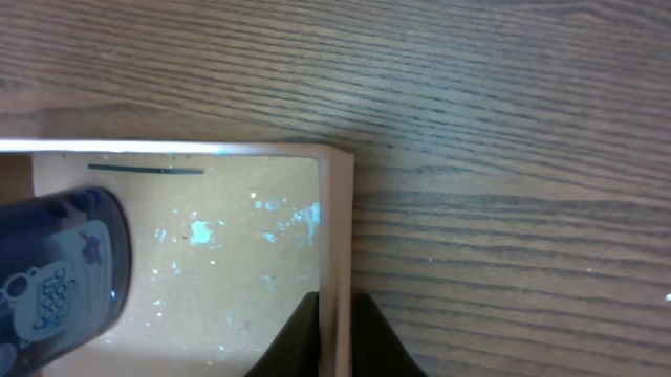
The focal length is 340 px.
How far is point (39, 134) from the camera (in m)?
0.194
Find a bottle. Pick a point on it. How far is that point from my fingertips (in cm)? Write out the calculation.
Where the fingertips would meet: at (331, 311), depth ~ 9.5 cm
Bottle: at (64, 229), depth ~ 15.0 cm
Ahead = object depth - fingertip depth = 15.0 - 9.5 = 5.5 cm
Right of the fingertips ~ -11.9 cm
Down from the fingertips ~ -1.6 cm
Total distance = sqrt(ahead**2 + right**2 + down**2) = sqrt(5.5**2 + (-11.9)**2 + (-1.6)**2) = 13.2 cm
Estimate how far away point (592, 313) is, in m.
0.166
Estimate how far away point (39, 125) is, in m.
0.194
